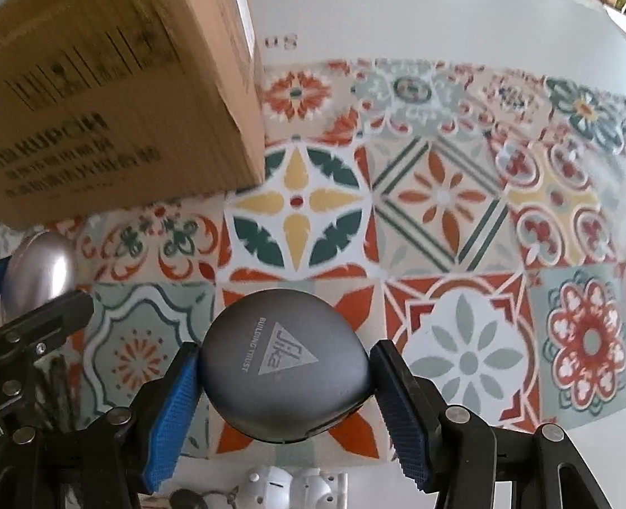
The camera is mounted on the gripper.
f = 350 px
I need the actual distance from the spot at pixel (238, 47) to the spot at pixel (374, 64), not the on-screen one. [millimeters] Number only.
146
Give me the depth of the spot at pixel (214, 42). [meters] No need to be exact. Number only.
0.12
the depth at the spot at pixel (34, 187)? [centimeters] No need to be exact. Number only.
17
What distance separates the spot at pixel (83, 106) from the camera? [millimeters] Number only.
121
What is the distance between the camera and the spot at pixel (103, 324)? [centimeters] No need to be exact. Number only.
18
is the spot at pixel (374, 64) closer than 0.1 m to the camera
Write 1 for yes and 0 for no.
0
